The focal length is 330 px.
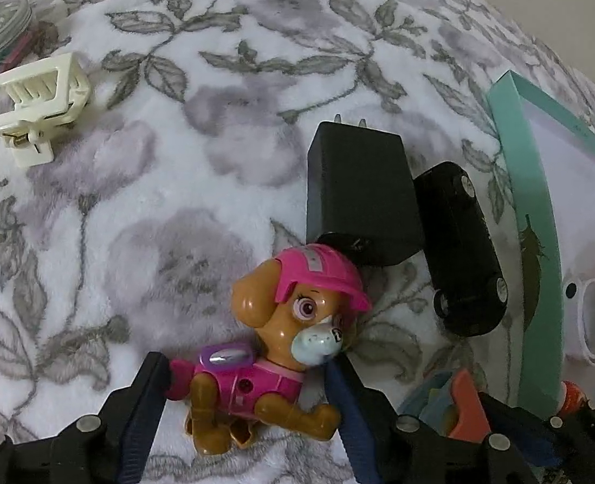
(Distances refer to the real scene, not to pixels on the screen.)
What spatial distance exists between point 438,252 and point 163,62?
164mm

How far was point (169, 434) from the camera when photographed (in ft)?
0.337

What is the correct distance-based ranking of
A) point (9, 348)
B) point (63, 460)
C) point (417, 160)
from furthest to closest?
point (417, 160) > point (9, 348) > point (63, 460)

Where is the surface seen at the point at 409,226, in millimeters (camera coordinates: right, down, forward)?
(41, -6, 117)

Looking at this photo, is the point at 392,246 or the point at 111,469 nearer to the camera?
the point at 111,469

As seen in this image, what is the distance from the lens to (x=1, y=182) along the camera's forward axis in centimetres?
11.3

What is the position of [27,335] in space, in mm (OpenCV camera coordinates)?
(-109, 36, 99)

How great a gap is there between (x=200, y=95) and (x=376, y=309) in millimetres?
128

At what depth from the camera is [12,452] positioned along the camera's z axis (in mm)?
46

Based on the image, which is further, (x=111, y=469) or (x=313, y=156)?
(x=313, y=156)

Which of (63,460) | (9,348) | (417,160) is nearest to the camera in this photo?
(63,460)

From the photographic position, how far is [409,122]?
0.170 metres

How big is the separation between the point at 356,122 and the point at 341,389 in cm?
12.5

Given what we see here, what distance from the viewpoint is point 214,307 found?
121mm

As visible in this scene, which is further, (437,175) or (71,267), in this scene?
(437,175)

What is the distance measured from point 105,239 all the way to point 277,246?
0.231 feet

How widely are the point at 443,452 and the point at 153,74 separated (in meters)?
0.195

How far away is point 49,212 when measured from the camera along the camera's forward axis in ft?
0.378

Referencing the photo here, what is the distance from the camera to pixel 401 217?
0.117 m

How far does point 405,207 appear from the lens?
119 mm

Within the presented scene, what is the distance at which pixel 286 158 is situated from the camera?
14.6cm

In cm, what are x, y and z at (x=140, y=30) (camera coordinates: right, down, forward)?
(-8.7, -13.1, 15.5)

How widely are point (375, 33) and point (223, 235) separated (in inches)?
6.90
